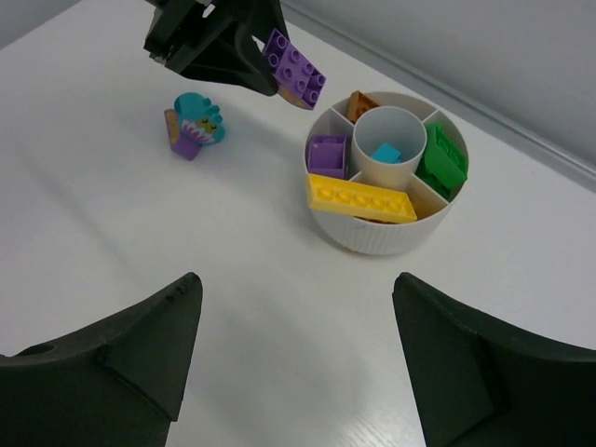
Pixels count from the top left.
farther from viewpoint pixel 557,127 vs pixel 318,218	pixel 557,127
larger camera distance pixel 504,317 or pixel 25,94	pixel 25,94
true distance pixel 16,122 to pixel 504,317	25 inches
